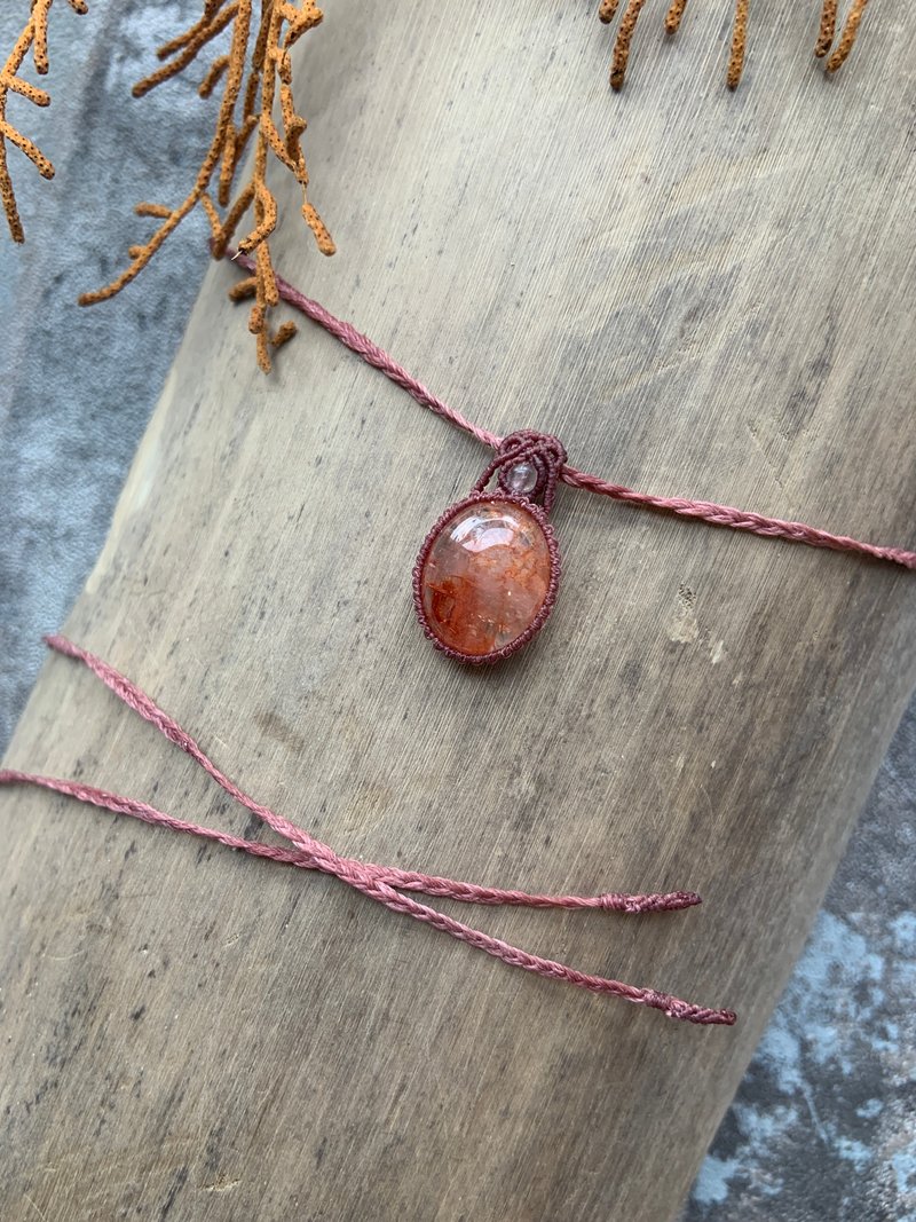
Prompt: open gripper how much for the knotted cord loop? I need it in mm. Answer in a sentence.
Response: Measured across, the knotted cord loop comes to 10 mm.

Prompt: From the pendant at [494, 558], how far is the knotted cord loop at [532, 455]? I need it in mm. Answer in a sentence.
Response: The pendant at [494, 558] and the knotted cord loop at [532, 455] are 14 mm apart.

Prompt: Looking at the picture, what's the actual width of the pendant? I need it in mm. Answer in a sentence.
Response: A gripper closing on the pendant needs an opening of about 16 mm.

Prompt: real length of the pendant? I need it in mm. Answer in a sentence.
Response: At its longest, the pendant measures roughly 29 mm.

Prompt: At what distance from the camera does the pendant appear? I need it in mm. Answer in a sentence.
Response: The camera is separated from the pendant by 214 mm.

